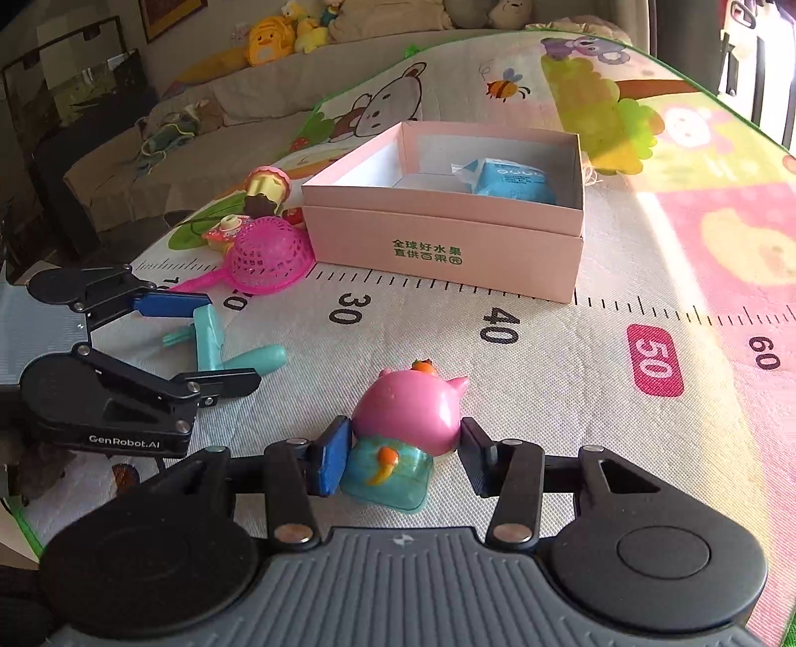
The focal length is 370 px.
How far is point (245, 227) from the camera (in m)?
0.279
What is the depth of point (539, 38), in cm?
49.1
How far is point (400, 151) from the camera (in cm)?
38.1
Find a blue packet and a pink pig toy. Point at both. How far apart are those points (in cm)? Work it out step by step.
Blue packet: pixel (498, 178), depth ≈ 27.1 cm
Pink pig toy: pixel (413, 407), depth ≈ 12.2 cm
Offset in the image plane ≈ 16.7 cm
Depth offset = 27.1 - 12.2 = 14.9 cm
Total distance = √(offset in the image plane² + depth offset²) = √(16.7² + 14.9²) = 22.4 cm
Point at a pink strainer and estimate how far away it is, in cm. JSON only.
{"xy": [272, 255], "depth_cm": 27.0}
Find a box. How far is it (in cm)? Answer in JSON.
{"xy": [391, 207], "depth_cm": 23.5}
